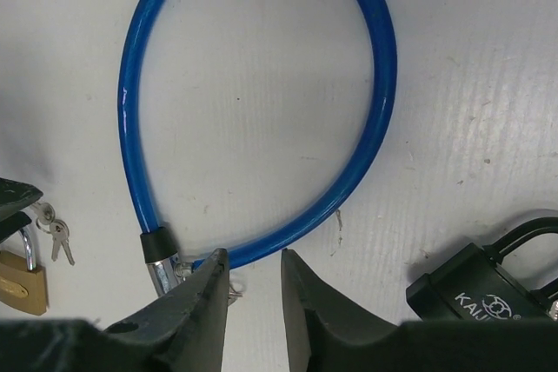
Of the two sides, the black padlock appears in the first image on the right.
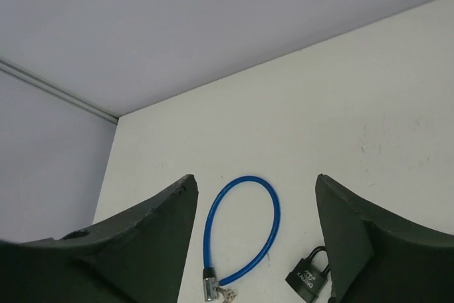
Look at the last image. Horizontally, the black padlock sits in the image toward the right.
